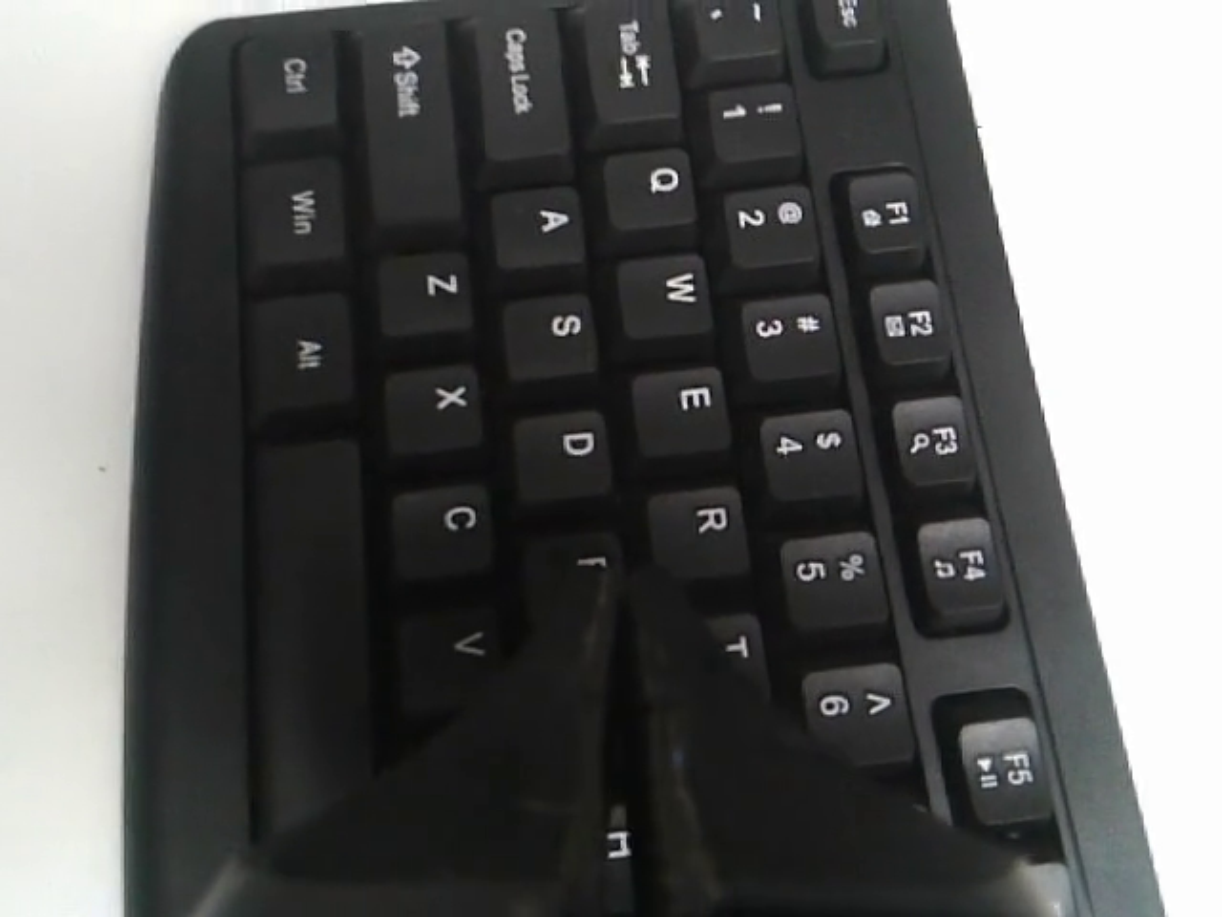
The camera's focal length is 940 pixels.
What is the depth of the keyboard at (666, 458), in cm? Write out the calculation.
Actual span ≈ 14.4 cm
Edges: (136, 458), (1051, 458)
Span in the image = 1051 - 136 = 915 px
Depth = focal length · actual span / span in the image = 940 · 14.4 / 915 = 14.8 cm
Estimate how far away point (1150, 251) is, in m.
0.175
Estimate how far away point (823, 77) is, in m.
0.163
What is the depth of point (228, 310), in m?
0.153
